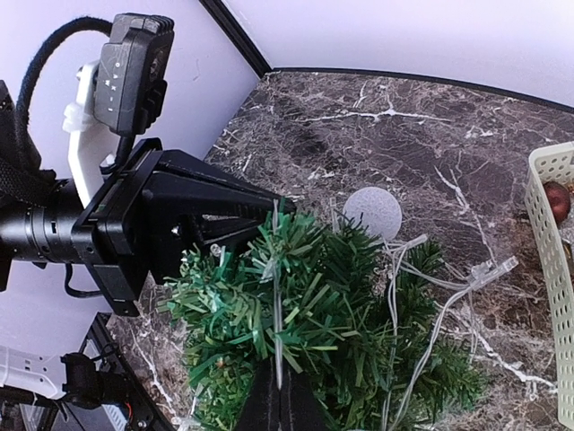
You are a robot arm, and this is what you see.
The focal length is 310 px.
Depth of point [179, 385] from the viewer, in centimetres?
The z-distance from the camera to point [179, 385] is 42.0 centimetres.
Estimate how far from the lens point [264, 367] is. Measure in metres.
Seen from the camera, point [264, 367] lies at a depth of 0.084 metres.
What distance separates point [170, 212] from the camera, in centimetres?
Point [170, 212] sits 14.2 centimetres from the camera.
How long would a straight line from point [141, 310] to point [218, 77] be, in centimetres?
Going straight from point [141, 310] to point [218, 77] covers 53.8 centimetres.
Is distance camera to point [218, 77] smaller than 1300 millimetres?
yes
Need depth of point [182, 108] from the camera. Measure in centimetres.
Looking through the camera, point [182, 108] is about 62.8 centimetres away.
